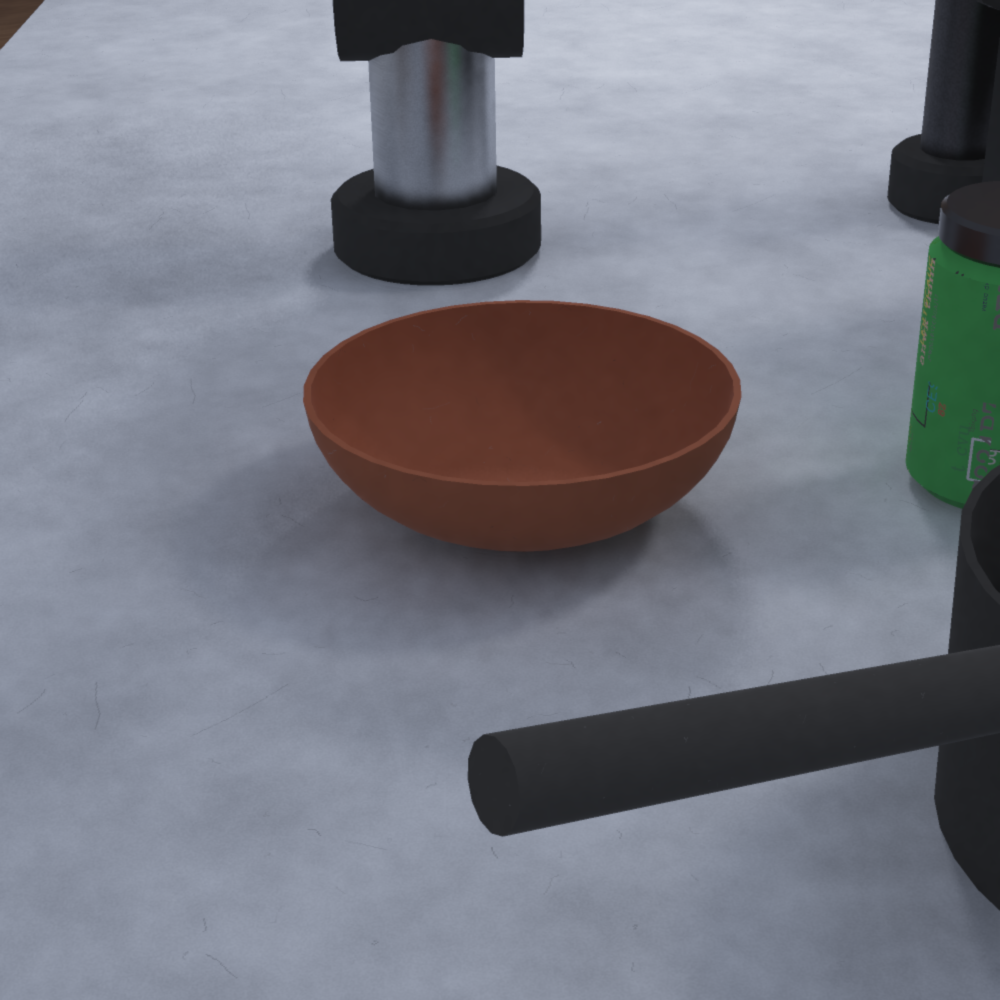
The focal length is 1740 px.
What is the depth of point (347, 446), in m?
0.649
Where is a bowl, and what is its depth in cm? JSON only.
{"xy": [522, 420], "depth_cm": 76.6}
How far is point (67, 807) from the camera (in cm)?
55.0
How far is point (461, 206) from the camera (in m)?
0.938
